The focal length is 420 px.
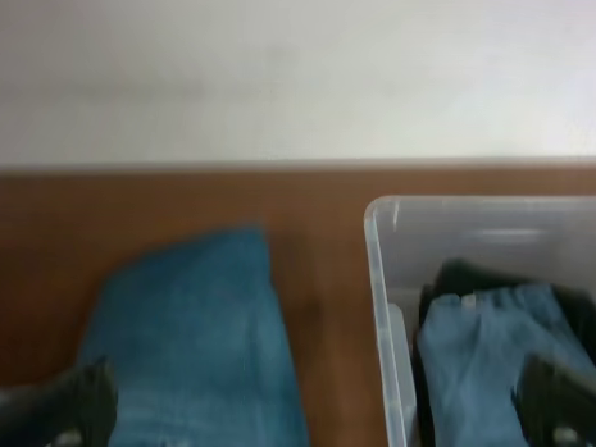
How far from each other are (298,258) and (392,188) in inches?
7.05

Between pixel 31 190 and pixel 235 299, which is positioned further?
pixel 31 190

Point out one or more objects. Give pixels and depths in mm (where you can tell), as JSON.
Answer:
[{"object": "denim", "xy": [192, 342], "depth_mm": 363}, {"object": "container wall", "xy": [380, 291]}]

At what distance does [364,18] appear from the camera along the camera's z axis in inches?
19.09

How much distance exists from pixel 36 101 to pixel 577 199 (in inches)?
26.33

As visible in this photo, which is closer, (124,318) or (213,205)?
(124,318)

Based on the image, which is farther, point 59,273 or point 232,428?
point 59,273

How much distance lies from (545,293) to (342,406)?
206 mm

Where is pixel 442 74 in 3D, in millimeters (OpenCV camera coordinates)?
(188, -192, 528)

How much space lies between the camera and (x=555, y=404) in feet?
0.252

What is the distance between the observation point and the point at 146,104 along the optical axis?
58.4 centimetres

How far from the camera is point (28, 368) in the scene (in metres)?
0.434

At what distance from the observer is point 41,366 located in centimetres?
43.4

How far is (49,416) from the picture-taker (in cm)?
7.4

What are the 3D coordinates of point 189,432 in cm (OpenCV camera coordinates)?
(-8.1, 15.6, 31.3)

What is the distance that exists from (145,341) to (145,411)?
66mm

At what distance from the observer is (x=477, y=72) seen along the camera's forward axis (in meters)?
0.523

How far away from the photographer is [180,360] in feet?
1.151
